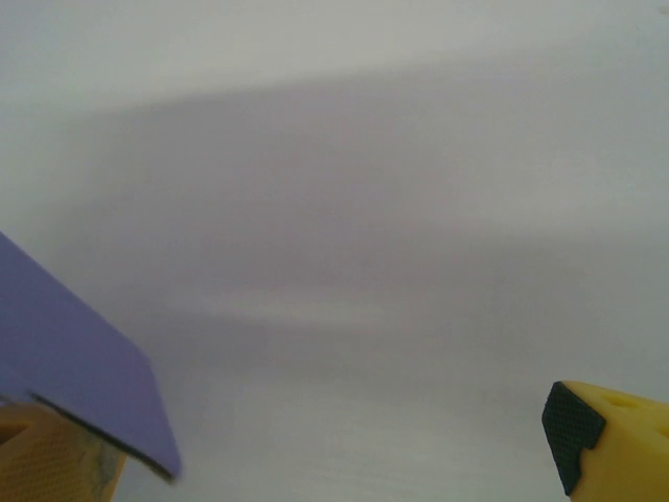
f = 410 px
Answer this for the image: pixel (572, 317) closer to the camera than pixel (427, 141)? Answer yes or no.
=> Yes
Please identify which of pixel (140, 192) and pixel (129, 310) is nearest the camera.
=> Pixel (129, 310)
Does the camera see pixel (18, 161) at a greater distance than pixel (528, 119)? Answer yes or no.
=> Yes
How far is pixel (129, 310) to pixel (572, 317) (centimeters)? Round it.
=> About 24 cm
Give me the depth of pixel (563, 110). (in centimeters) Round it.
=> About 21 cm
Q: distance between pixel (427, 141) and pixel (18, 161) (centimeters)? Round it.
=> About 36 cm
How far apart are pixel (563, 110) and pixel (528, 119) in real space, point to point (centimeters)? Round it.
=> About 2 cm
